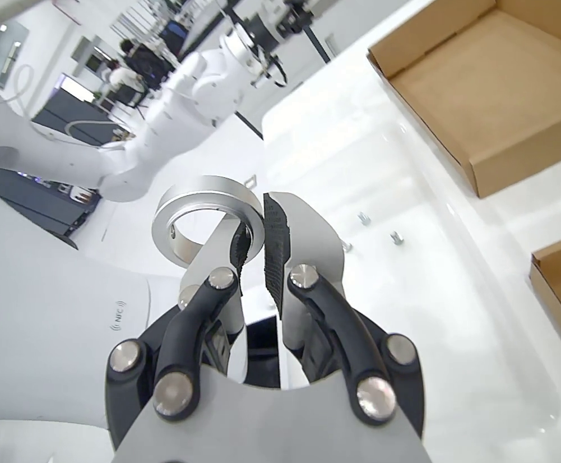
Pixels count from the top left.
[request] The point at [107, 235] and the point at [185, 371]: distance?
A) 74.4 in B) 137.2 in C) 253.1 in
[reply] B)
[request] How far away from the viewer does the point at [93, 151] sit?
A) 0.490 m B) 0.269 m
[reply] A)
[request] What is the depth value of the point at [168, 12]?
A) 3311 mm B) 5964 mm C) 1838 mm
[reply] A)
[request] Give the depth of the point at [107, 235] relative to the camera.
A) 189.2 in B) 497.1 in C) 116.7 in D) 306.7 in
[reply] C)
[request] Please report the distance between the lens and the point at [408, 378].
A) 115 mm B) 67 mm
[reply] B)
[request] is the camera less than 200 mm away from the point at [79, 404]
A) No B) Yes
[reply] A)
